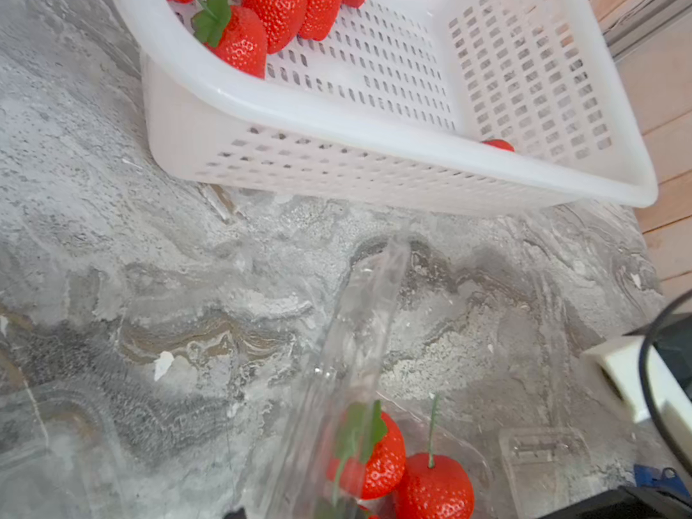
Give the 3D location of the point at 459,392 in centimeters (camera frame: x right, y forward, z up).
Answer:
(7.2, 29.0, -8.2)

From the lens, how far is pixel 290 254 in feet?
0.79

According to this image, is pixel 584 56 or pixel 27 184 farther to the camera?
pixel 584 56

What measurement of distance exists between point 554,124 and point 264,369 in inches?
10.54

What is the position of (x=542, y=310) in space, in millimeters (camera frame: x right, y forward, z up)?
(163, 387, -42)

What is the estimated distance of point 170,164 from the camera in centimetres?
18.9

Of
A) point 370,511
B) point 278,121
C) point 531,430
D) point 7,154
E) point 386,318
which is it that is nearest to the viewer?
point 278,121

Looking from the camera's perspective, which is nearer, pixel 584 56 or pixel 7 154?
pixel 7 154

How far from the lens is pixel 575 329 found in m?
0.41

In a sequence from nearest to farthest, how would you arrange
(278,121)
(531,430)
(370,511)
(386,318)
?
(278,121)
(370,511)
(386,318)
(531,430)

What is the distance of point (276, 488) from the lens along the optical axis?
189 millimetres

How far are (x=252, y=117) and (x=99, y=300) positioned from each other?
0.11 m

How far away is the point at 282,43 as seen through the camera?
0.26m

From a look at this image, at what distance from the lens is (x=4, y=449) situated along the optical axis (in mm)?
134

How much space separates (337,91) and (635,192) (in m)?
0.19

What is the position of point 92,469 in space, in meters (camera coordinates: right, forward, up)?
(-0.096, 0.149, -0.074)

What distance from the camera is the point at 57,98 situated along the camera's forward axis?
0.611 ft

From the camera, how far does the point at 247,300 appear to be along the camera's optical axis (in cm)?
21.4

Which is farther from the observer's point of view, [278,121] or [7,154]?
[7,154]

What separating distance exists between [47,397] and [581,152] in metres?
0.35

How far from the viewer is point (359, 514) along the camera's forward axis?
8.9 centimetres

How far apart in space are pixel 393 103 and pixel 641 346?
0.712 feet

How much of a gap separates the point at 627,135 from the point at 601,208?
0.818ft
